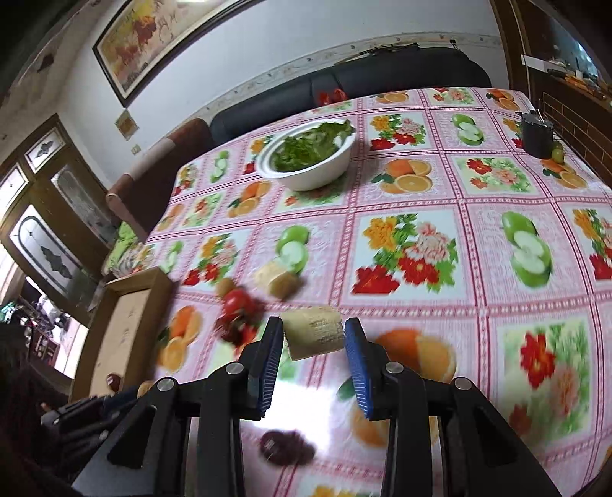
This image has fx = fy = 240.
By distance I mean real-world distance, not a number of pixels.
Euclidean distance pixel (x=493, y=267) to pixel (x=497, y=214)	67 mm
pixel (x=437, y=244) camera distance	190 mm
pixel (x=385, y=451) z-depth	109 mm
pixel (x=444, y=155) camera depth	264 mm
